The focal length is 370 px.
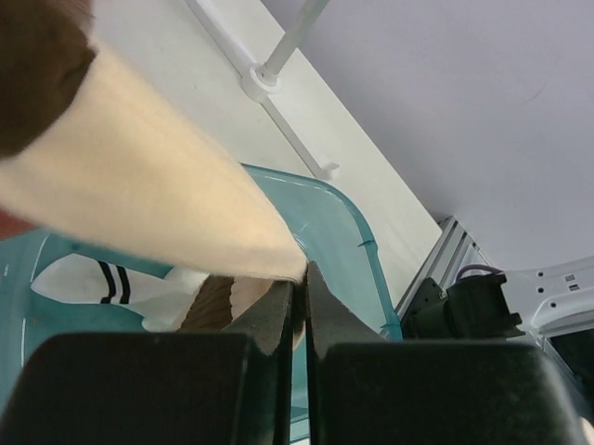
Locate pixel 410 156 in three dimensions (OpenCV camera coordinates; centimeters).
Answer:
(21.8, -13.7, 73.3)

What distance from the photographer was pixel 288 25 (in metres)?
0.725

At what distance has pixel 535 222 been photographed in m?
0.667

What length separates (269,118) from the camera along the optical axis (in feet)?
1.833

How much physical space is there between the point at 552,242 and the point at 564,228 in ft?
0.116

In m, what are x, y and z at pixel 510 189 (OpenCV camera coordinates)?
(0.382, -0.063, 0.663)

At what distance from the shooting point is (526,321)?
1.280 ft

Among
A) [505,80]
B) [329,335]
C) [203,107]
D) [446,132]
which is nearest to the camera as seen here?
[329,335]

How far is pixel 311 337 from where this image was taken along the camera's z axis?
77 mm

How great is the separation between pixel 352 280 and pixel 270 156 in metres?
0.211

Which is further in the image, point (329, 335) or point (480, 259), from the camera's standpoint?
point (480, 259)

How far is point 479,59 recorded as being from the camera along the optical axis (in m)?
0.592

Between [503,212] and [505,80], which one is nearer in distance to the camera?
[505,80]

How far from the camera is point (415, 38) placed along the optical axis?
0.627 metres

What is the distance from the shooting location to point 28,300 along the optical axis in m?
0.285

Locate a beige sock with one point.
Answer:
[140, 185]

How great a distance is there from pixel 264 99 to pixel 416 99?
298 mm

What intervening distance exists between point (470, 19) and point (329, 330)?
65.7cm
